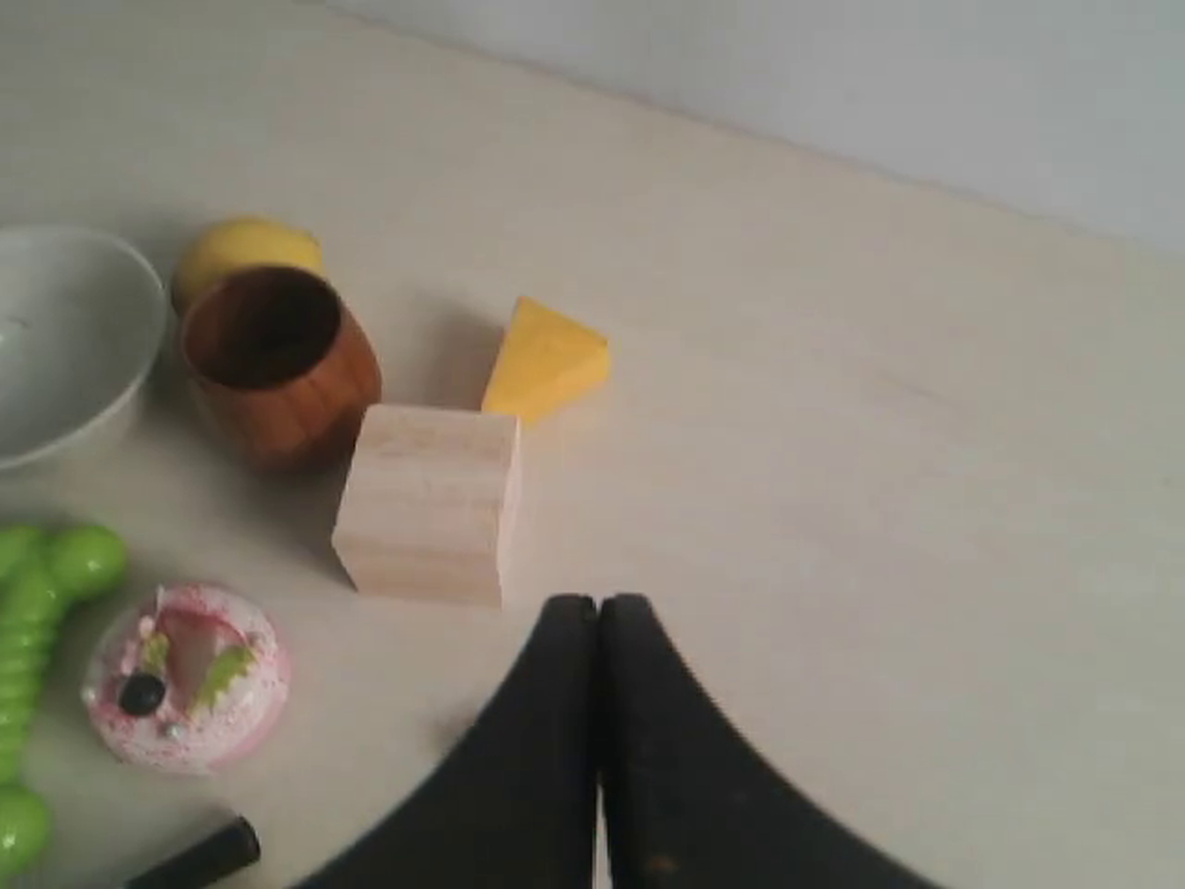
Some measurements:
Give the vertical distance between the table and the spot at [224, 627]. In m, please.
Approx. 0.046 meters
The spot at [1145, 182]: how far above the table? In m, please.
Approx. 0.045 meters
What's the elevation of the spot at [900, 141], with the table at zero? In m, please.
Approx. 0.025 meters
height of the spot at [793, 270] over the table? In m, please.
Approx. 0.000 meters
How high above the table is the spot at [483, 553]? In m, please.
Approx. 0.057 meters
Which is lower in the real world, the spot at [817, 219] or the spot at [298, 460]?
The spot at [817, 219]
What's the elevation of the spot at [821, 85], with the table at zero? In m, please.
Approx. 0.045 meters
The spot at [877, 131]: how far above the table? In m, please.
Approx. 0.027 meters
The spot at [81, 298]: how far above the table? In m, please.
Approx. 0.021 meters
